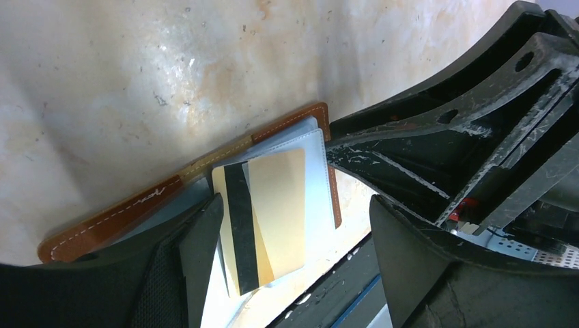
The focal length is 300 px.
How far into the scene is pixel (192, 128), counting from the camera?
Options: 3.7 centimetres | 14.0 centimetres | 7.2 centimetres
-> 14.0 centimetres
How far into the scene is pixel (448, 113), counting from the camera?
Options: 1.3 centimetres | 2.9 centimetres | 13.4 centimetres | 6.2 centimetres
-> 13.4 centimetres
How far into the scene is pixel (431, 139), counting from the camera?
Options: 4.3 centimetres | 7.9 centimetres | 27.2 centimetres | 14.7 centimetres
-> 14.7 centimetres
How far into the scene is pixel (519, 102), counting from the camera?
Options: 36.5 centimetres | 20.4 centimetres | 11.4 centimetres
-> 11.4 centimetres
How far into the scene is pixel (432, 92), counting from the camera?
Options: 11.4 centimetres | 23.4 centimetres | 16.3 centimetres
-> 16.3 centimetres
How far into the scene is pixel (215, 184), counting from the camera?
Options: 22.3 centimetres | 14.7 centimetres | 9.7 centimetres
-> 14.7 centimetres
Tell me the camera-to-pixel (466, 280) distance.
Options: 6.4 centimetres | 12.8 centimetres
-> 6.4 centimetres
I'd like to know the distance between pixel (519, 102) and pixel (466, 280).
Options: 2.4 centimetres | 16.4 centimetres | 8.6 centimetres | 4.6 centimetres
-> 8.6 centimetres
